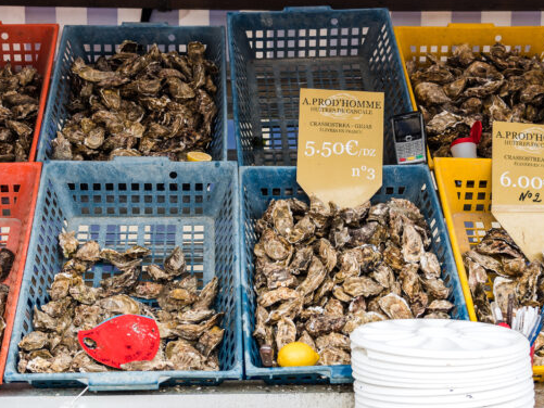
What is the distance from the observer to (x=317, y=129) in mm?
2570

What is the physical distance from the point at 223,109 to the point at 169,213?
0.52 m

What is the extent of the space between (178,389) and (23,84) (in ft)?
5.46

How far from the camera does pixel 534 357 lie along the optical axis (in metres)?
2.13

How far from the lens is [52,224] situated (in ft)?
8.30

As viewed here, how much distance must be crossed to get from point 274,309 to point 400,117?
0.93m

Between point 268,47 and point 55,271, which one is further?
point 268,47

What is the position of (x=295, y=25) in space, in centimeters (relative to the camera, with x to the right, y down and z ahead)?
(11, -82, 328)

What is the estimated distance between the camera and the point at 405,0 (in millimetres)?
3460

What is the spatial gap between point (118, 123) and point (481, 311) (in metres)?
1.53

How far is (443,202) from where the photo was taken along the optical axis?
2.49 meters

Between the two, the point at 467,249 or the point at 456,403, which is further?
the point at 467,249

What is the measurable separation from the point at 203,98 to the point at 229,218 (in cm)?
69

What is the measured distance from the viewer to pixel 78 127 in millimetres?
2854

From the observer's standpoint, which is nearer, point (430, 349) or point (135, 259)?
point (430, 349)

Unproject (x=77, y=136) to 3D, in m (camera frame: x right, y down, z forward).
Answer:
(-0.76, -0.27, 2.80)

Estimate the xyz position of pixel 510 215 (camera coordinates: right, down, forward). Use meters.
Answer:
(0.81, 0.04, 2.52)

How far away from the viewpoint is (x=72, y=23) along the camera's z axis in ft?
11.1

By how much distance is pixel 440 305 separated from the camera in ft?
7.42

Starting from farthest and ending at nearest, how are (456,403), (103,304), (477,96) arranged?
(477,96) → (103,304) → (456,403)

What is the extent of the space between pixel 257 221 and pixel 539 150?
3.30ft

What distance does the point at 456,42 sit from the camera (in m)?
3.25

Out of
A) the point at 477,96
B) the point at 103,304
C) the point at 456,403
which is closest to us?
the point at 456,403
